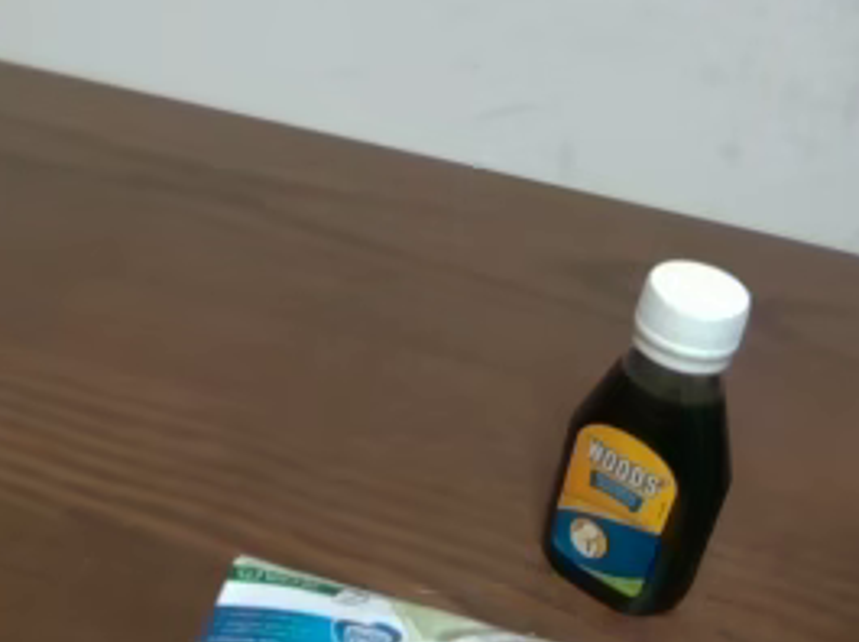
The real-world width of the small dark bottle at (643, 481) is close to 4.6 cm.
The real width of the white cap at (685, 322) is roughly 2.9 cm.
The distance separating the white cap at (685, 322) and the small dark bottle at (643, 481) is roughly 5.3 cm.
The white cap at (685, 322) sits 29.0 cm from the camera.
